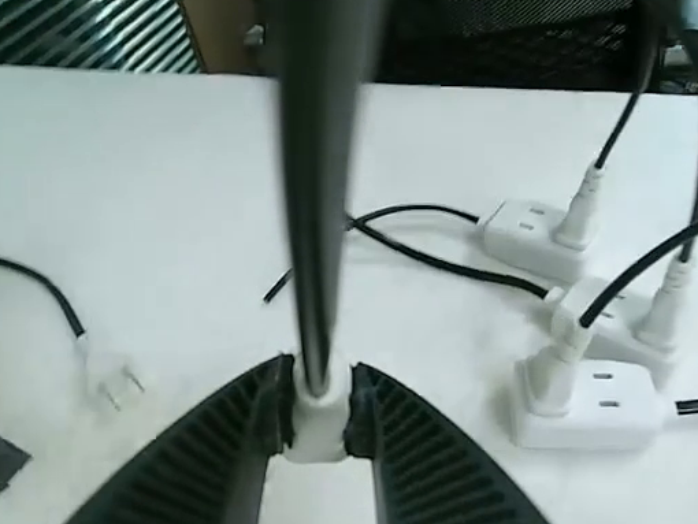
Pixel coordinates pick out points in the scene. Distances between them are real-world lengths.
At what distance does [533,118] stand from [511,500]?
1.131 feet

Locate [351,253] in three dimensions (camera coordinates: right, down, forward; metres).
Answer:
(0.001, -0.004, 0.326)

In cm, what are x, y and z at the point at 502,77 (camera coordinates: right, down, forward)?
(16.3, -19.6, 66.7)

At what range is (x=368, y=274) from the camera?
313mm

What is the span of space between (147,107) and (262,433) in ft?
1.368

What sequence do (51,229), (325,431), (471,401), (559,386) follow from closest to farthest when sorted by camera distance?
1. (325,431)
2. (559,386)
3. (471,401)
4. (51,229)

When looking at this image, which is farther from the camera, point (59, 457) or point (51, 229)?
point (51, 229)

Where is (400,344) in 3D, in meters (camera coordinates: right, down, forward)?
(0.023, 0.037, 0.278)

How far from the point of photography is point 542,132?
38.4 centimetres

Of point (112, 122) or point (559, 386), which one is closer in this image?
point (559, 386)

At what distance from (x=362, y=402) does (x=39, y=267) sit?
29.2cm

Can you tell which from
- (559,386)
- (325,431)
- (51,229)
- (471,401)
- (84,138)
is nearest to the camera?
(325,431)

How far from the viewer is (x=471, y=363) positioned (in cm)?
26.6

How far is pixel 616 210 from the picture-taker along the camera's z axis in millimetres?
325

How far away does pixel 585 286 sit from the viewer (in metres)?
0.265

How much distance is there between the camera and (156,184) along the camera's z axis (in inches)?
15.63

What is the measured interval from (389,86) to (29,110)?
0.941 ft

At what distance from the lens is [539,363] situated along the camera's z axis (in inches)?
8.48

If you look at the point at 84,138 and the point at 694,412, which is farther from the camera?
the point at 84,138

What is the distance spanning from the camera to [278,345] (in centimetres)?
28.6

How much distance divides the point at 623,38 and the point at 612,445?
0.522 meters

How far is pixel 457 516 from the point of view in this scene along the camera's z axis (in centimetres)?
8.6

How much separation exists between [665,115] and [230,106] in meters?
0.291
